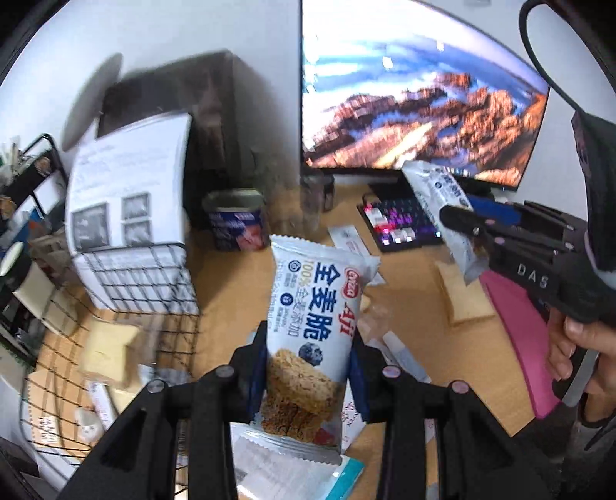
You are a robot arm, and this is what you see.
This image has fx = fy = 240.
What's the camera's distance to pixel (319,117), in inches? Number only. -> 11.6
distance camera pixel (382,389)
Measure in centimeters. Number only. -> 7.1
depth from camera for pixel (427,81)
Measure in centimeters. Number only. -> 24.5
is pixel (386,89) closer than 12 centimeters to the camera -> no
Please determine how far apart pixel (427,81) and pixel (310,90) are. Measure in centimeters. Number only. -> 18.5
